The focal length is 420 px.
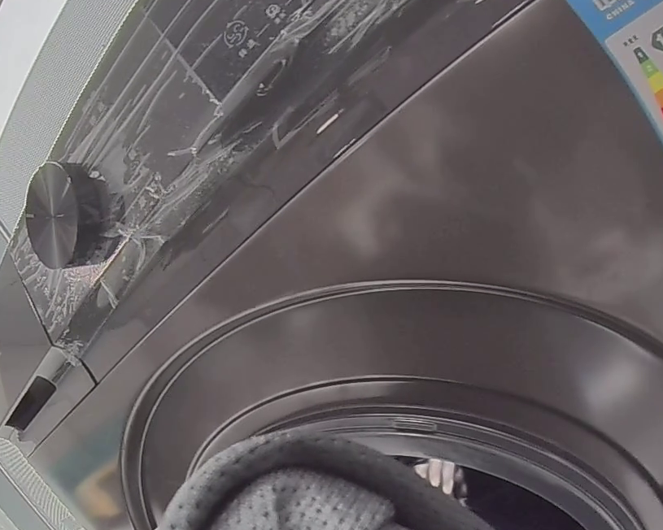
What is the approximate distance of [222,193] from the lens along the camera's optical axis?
0.176 meters

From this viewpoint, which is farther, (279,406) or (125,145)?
(279,406)

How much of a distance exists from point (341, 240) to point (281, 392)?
9.0 cm

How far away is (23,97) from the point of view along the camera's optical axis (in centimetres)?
108.4

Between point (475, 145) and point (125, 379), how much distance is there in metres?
0.220

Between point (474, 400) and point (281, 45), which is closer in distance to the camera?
point (281, 45)

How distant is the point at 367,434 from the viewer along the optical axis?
19.4 cm

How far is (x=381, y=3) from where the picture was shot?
14.0 cm

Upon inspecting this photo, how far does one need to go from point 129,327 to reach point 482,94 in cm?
19.8

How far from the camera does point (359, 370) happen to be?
0.196 meters

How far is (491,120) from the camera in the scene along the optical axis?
0.482ft

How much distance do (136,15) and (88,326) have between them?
17.1 centimetres

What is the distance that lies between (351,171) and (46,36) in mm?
1326

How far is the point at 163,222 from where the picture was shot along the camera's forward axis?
18.5 cm

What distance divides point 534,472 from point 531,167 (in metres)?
0.130

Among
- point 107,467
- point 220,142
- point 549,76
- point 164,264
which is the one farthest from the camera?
point 107,467

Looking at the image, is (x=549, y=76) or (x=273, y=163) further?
(x=273, y=163)

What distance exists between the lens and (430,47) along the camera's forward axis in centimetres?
14.5

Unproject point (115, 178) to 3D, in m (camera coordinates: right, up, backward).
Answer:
(-0.100, 0.046, -0.188)

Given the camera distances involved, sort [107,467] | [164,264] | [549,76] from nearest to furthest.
1. [549,76]
2. [164,264]
3. [107,467]

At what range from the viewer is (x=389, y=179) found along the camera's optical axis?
161 millimetres

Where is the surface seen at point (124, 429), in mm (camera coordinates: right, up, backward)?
(-138, -109, -246)

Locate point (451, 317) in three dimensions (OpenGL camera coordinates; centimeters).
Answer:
(4.9, -2.0, -17.3)
